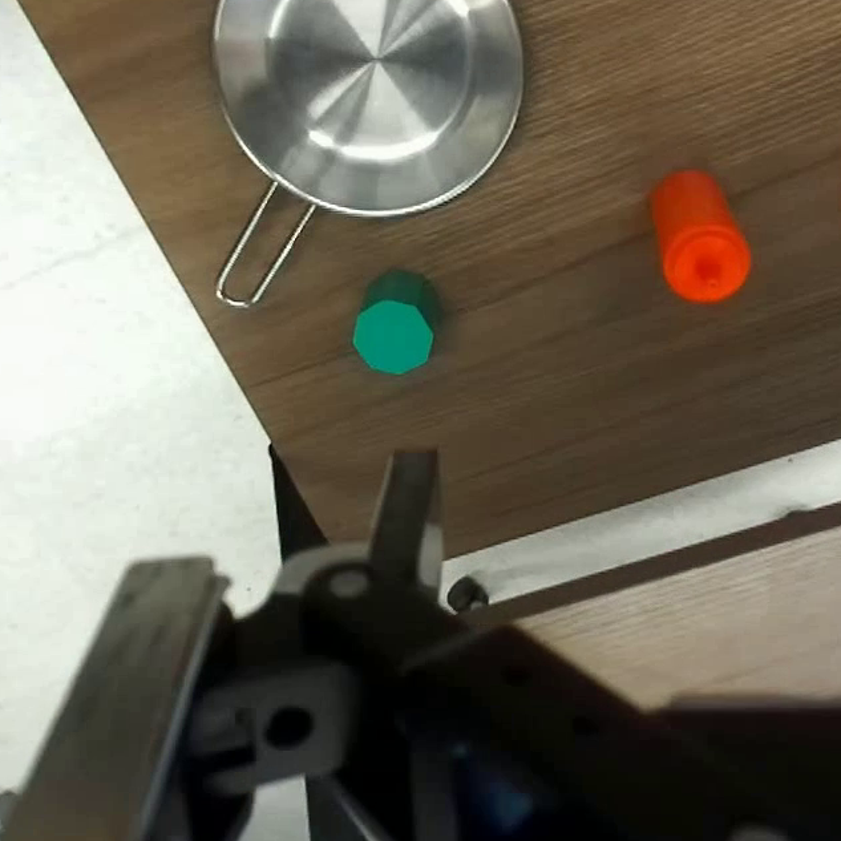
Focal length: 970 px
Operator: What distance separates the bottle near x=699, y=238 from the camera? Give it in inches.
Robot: Close to 15.9 inches.
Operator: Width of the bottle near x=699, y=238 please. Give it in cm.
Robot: 3.5 centimetres or so.
